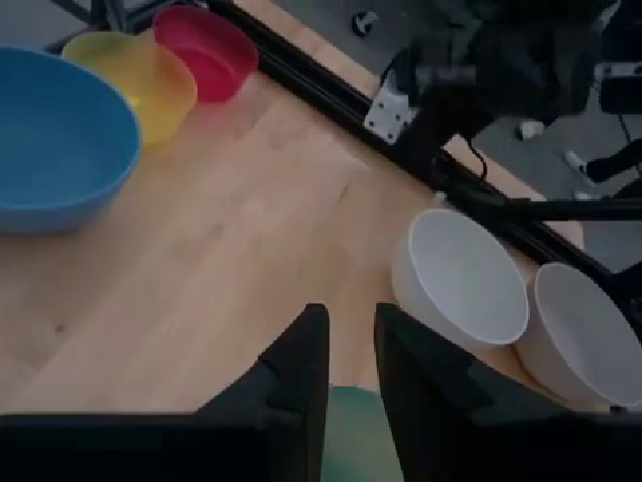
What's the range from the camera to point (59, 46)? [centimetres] 41.0cm.
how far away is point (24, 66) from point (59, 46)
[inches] 4.4in.
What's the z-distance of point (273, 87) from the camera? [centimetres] 57.3cm.
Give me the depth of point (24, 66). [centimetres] 31.8cm.
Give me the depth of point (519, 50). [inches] 12.7in.
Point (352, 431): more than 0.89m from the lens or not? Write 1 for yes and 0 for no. 0
